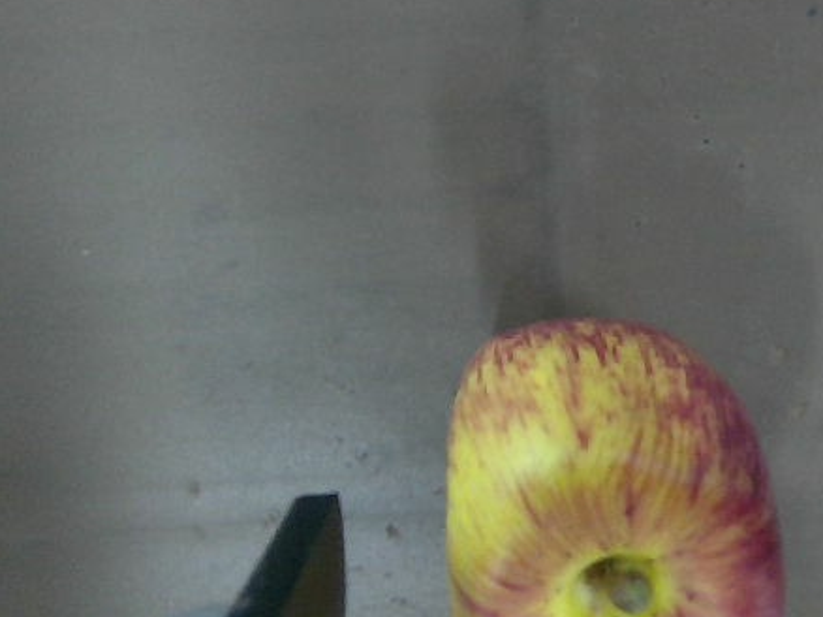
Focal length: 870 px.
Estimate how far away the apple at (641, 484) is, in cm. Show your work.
Physical span ≈ 5.3 cm
Opposite edges: (448, 484), (769, 484)
Span in pixels = 769 - 448 = 321 px
Depth = focal length × physical span / span in pixels = 870 × 5.3 / 321 = 14.4 cm
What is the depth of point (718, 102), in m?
0.190
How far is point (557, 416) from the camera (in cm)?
13.8
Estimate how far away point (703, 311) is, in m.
0.194
